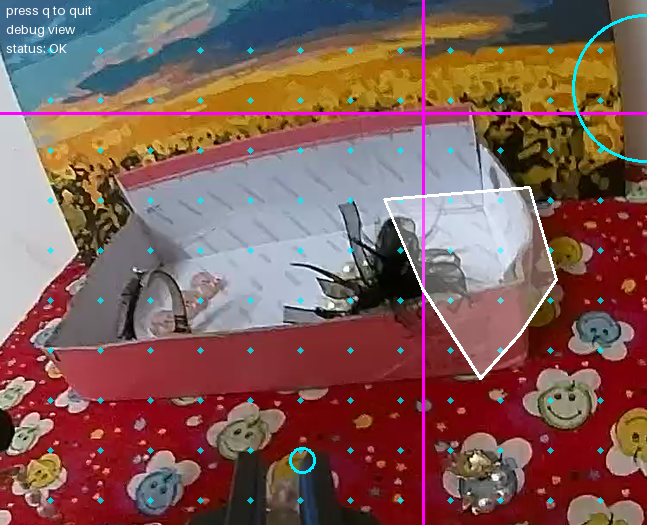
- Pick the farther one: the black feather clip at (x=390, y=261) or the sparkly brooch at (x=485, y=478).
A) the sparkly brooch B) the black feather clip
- B
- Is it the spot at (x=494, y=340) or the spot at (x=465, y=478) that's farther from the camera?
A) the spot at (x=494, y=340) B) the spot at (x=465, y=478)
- A
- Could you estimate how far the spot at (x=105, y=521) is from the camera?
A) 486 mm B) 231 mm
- B
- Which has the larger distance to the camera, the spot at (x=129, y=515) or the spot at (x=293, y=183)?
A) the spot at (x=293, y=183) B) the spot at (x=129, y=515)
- A
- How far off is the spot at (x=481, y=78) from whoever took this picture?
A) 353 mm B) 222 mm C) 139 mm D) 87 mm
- A
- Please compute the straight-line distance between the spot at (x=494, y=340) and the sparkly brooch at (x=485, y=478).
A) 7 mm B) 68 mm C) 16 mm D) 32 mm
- B
